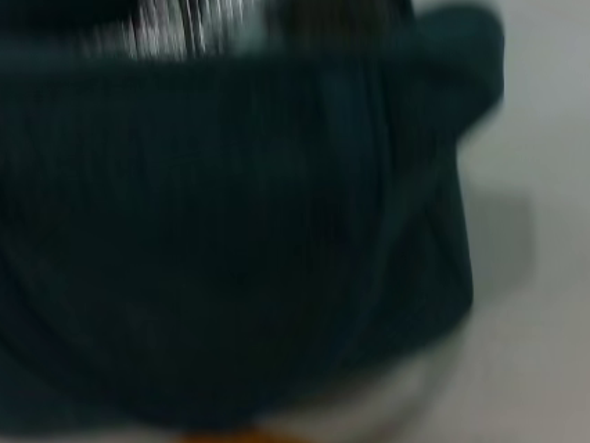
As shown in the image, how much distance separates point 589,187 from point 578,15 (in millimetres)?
151

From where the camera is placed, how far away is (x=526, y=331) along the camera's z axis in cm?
34.8

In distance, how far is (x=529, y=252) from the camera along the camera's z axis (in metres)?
0.374

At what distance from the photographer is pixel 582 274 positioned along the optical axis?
14.33 inches

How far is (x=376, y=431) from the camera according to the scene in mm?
327

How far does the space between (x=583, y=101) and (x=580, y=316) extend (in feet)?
0.471

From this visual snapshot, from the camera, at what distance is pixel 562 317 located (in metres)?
0.350

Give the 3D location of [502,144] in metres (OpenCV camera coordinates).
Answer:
(0.105, -0.039, 0.420)

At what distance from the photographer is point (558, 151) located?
1.361 feet

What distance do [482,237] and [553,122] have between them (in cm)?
9.1

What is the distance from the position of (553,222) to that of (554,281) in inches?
1.35

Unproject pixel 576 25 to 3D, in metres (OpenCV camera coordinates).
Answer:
(0.168, -0.117, 0.491)

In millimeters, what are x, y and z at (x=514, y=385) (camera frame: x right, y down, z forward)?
(87, 65, 332)

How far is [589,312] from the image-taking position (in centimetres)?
35.1

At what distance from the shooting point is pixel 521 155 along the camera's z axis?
1.358ft

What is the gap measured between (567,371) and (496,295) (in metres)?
0.044

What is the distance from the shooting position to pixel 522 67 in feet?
1.530

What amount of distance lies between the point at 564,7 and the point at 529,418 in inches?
11.20
